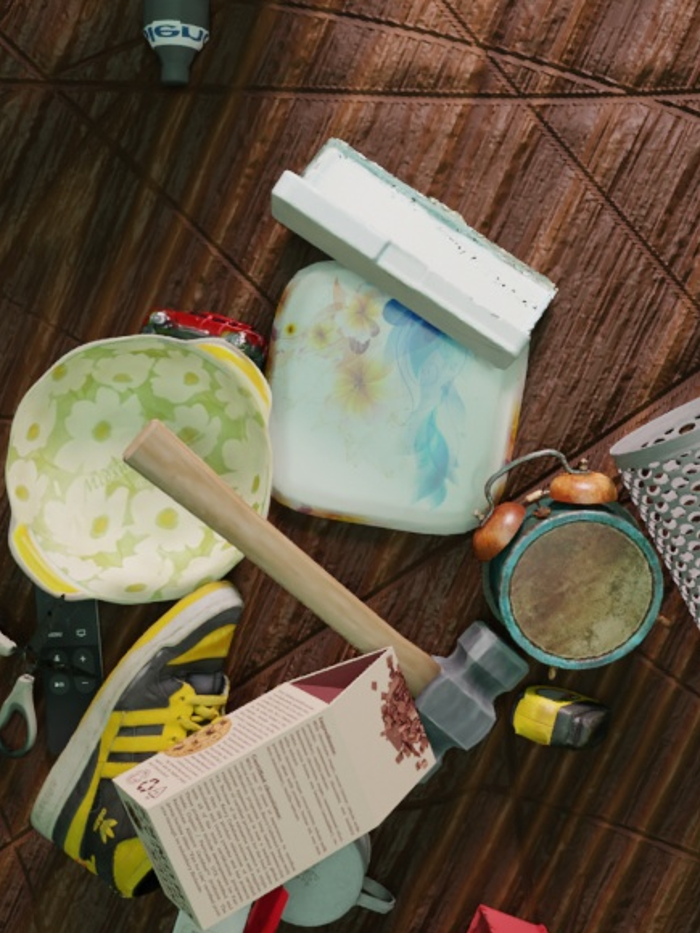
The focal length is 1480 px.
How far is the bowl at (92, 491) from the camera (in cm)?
105.8
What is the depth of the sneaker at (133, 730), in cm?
104.2
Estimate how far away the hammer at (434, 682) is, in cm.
102.7
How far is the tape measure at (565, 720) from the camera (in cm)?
106.0
